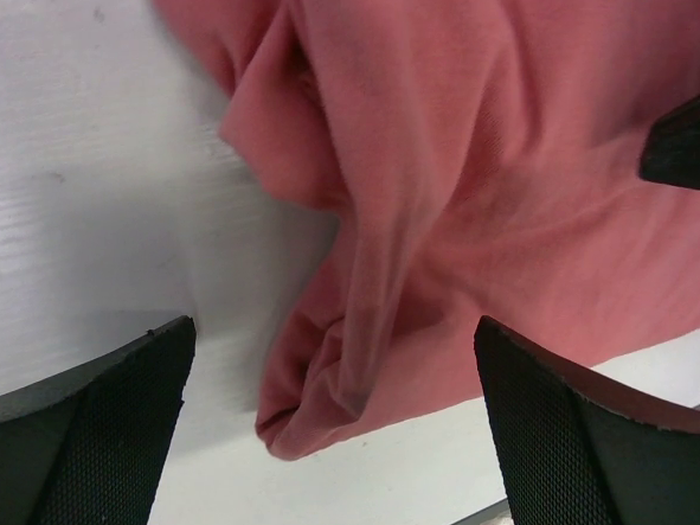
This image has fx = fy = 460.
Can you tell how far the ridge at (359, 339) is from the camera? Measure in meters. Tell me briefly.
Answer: The z-distance from the camera to the ridge at (359, 339) is 0.118 meters.
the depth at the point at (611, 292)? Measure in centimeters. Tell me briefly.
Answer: In camera coordinates, the point at (611, 292) has a depth of 17.9 centimeters.
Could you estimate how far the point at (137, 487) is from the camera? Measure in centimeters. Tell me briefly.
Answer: The point at (137, 487) sits 10.5 centimeters from the camera.
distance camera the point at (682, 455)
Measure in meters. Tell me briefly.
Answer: From the lens, the point at (682, 455) is about 0.057 meters away.
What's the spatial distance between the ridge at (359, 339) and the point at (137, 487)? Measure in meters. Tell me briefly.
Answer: As the crow flies, the ridge at (359, 339) to the point at (137, 487) is 0.062 meters.
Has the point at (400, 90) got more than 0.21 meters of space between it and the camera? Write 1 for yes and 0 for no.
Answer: 0
